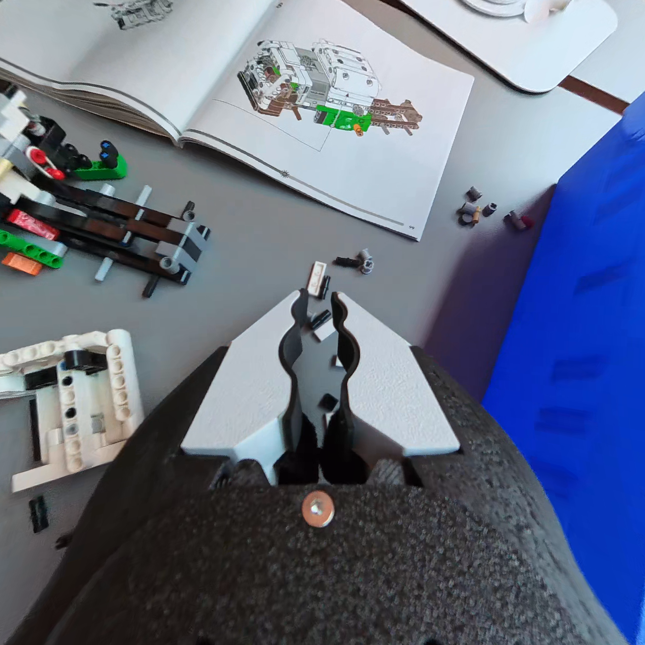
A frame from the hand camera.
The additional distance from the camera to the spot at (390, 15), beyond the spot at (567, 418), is 148 millimetres.
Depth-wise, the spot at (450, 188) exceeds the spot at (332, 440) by 57 millimetres.
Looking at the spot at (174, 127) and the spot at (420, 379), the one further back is the spot at (174, 127).
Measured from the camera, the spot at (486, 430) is 68 millimetres away.
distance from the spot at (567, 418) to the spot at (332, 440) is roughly 106 millimetres
